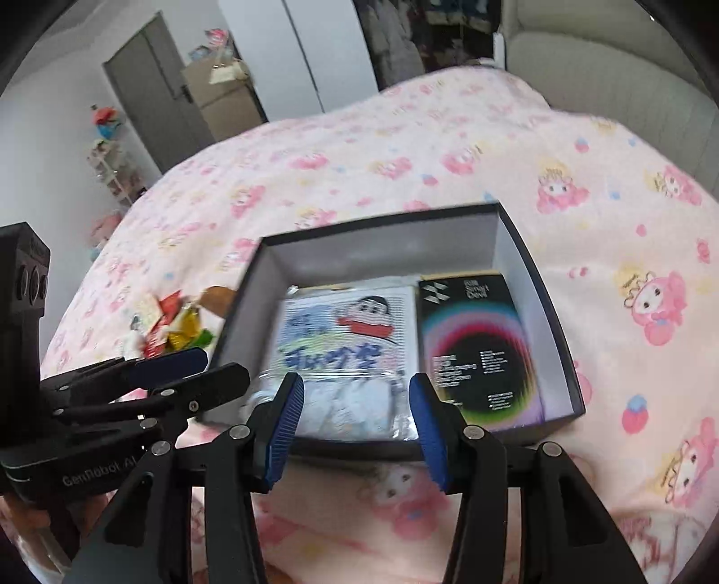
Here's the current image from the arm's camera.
### So how far away from us is the spot at pixel <151, 162> in this picture? Answer in a sentence.
The depth at the spot at pixel <151, 162> is 1.928 metres.

### Estimate how far from the lens the spot at pixel <246, 402> is. Answer in a sentence.
The depth of the spot at pixel <246, 402> is 0.266 metres.

### How far does the spot at pixel <440, 356> sit from the spot at pixel <246, 402>? Reply in plain English.
Straight-line distance, the spot at pixel <246, 402> to the spot at pixel <440, 356>: 0.207 metres.

### In this image, is the spot at pixel <255, 315> over 0.1 metres away from the camera? (Y/N)
Y

### For this image, determine the depth of the spot at pixel <271, 472>. Answer in a sentence.
From where the picture was taken, the spot at pixel <271, 472> is about 0.067 metres away.

### How far are the spot at pixel <360, 159> and the spot at pixel <151, 162> from each other? Answer in a sentence.
As the crow flies, the spot at pixel <360, 159> to the spot at pixel <151, 162> is 2.712 metres.

### Find the depth of the spot at pixel <267, 531>. Answer in a sentence.
Seen from the camera, the spot at pixel <267, 531> lies at a depth of 0.186 metres.

### Which sits closer to the camera, the spot at pixel <360, 159> or the spot at pixel <440, 356>, in this frame? Answer in a sentence.
When the spot at pixel <360, 159> and the spot at pixel <440, 356> are compared by distance to the camera, the closer is the spot at pixel <440, 356>.

